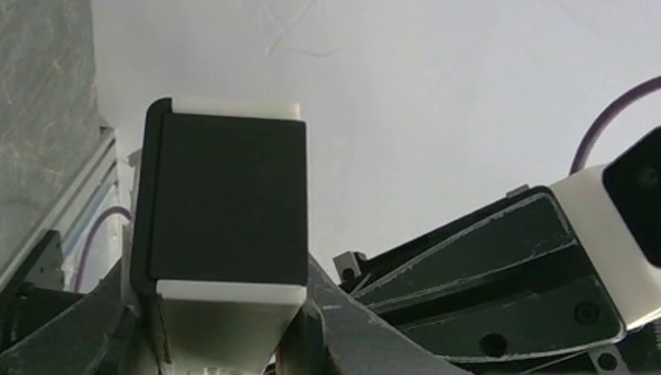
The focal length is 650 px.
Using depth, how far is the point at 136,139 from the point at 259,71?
Around 179 mm.
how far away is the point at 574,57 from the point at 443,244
Around 547 mm.
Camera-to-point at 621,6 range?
Around 702 mm.
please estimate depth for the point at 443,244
Around 247 mm.
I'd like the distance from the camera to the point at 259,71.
Around 722 mm.
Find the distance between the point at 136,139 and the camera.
Around 769 mm.
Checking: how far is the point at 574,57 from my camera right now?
Around 725 mm.
